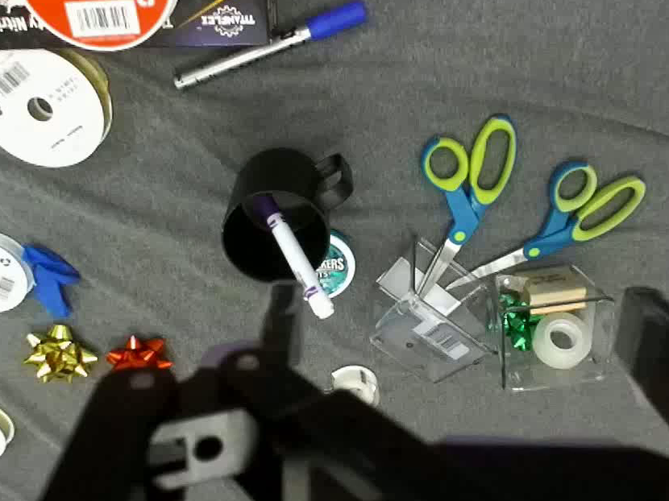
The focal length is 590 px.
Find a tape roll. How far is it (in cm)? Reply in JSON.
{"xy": [562, 359], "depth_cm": 57.1}
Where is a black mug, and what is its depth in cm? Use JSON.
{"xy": [308, 186], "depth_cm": 48.4}
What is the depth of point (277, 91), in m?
0.497
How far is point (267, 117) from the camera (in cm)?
50.7
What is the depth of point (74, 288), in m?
0.591
